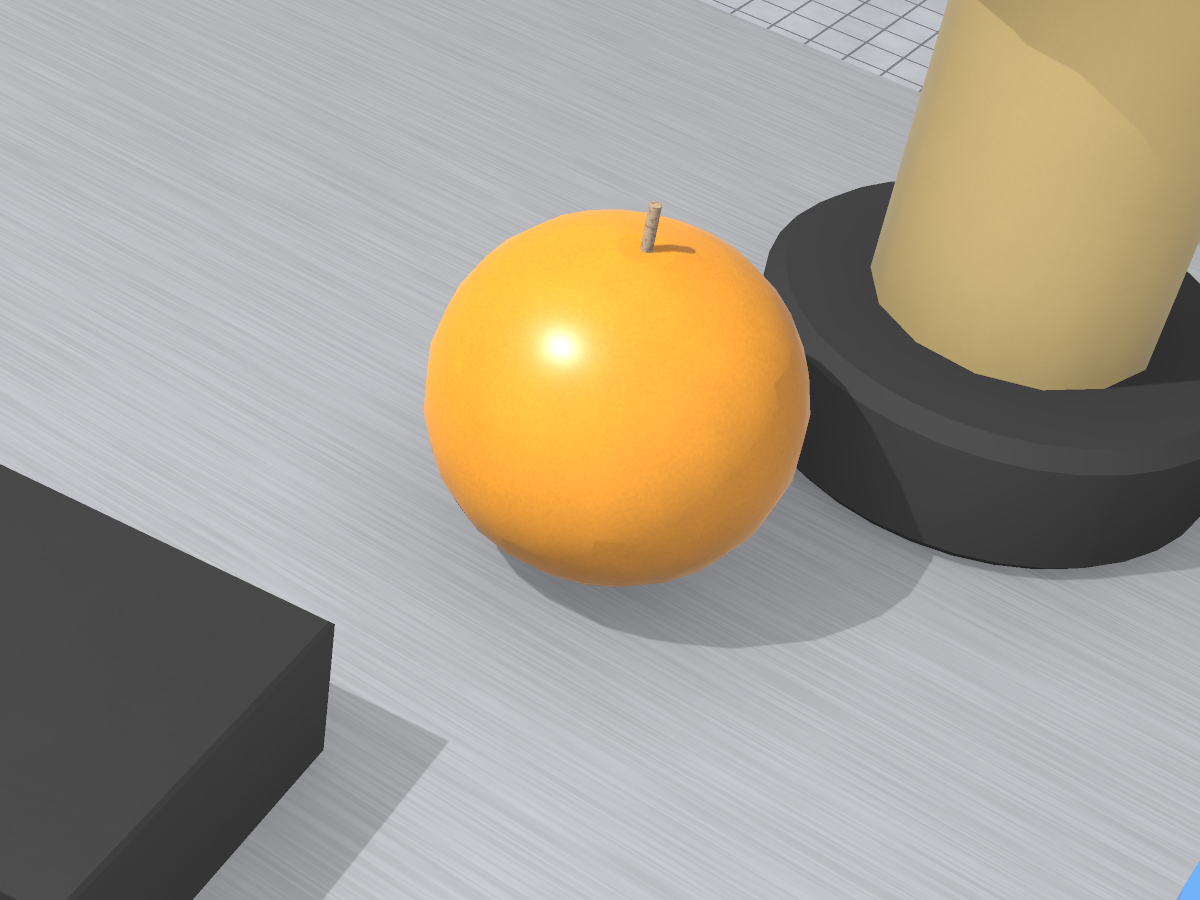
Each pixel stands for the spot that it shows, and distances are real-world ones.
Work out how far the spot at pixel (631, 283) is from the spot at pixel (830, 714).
Roughly 0.096m in a straight line.

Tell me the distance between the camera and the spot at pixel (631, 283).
It's 0.354m away.

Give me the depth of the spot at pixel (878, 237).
Around 0.454m.

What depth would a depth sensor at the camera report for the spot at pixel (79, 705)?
0.301m.

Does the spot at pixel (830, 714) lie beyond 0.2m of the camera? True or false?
true

